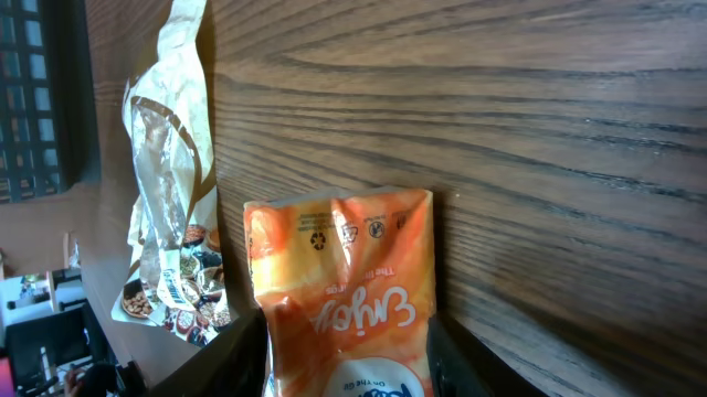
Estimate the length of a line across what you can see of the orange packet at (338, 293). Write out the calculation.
Physical span ≈ 4.9 cm
Endpoints: (255, 296), (433, 291)
Span in pixels = sqrt((433 - 255)^2 + (296 - 291)^2) = 178 px
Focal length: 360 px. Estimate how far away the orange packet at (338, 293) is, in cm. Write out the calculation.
Distance from the camera = focal length * physical span / span in pixels = 360 * 4.9 / 178 = 9.9 cm
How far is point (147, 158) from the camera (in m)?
0.219
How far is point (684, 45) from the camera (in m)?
0.070
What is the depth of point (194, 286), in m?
0.208
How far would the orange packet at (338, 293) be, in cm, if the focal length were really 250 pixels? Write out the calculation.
Distance from the camera = focal length * physical span / span in pixels = 250 * 4.9 / 178 = 6.9 cm
